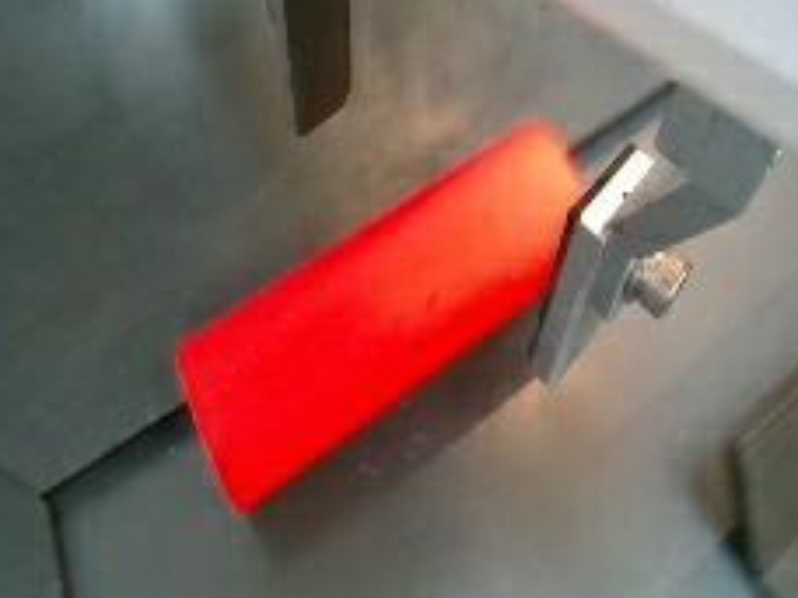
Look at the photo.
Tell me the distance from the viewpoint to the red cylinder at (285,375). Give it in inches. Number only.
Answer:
6.9
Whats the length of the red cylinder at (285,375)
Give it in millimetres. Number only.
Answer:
148
